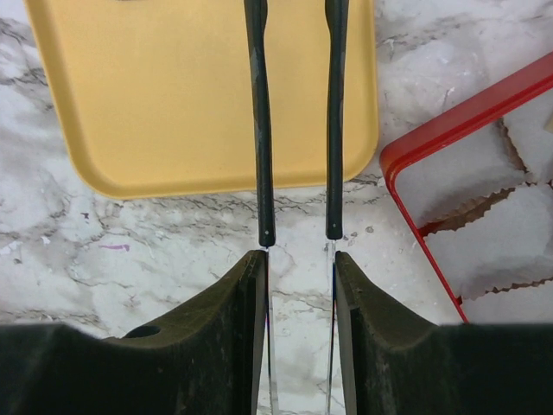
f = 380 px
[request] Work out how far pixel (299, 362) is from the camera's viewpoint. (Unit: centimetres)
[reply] Estimated at 32.2 cm.
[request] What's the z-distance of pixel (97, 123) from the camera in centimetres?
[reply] It's 28.6 cm away.
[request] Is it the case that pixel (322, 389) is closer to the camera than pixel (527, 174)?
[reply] no
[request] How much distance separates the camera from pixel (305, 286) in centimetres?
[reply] The camera is 29.8 cm from pixel (305, 286).
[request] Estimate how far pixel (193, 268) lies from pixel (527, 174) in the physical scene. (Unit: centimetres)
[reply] Looks like 25.4 cm.
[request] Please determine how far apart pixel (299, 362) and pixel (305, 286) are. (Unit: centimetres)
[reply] About 7.5 cm apart.
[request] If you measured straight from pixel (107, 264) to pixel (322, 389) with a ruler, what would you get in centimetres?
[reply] Close to 21.3 cm.
